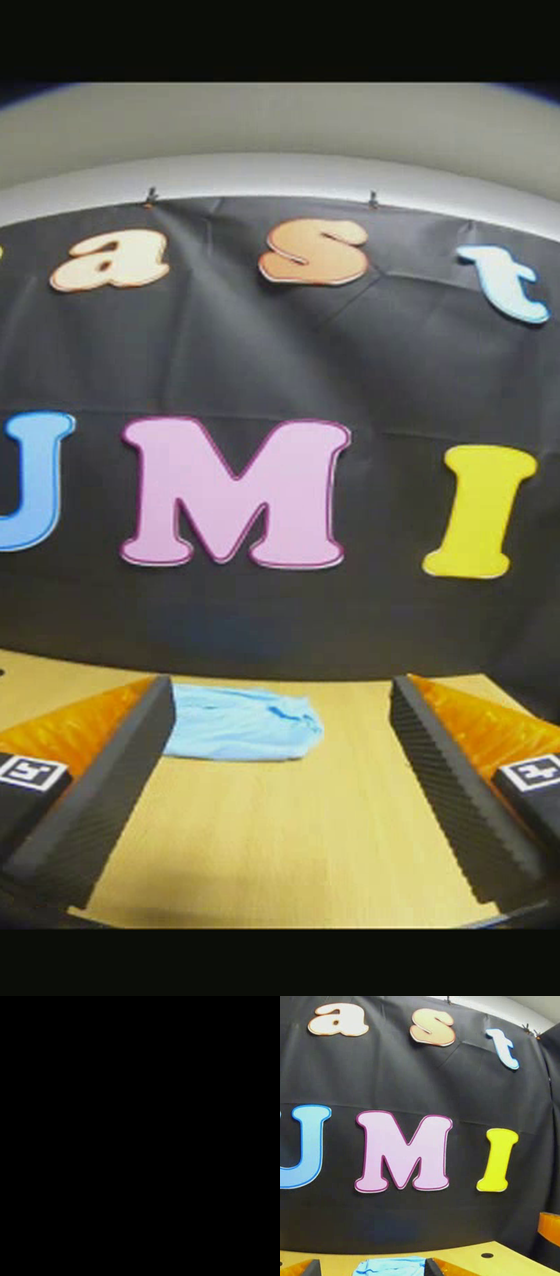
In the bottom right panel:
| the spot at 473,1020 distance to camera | 0.962 m |
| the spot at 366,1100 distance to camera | 0.724 m |
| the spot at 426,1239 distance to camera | 0.780 m |
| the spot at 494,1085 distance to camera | 0.905 m |
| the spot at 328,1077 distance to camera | 0.692 m |
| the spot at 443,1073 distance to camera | 0.837 m |
